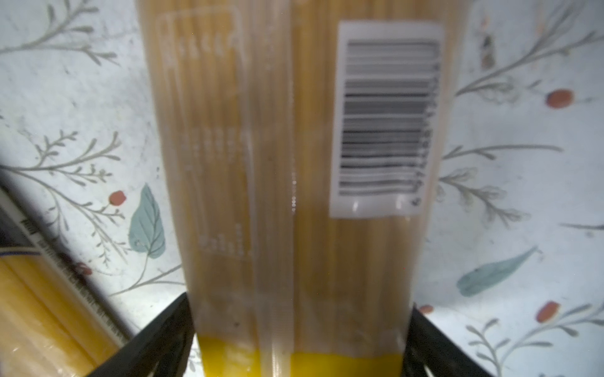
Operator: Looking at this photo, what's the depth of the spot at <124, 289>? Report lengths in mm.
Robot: 104
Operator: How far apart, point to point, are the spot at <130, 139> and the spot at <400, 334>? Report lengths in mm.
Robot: 115
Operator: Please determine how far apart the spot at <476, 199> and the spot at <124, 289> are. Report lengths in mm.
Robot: 160
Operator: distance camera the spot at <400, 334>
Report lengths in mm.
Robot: 68
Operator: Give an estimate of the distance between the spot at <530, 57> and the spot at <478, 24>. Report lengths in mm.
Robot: 19
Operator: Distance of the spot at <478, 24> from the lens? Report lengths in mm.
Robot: 63
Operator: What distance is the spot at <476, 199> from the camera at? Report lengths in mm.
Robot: 78
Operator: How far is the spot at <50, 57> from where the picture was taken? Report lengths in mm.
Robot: 74
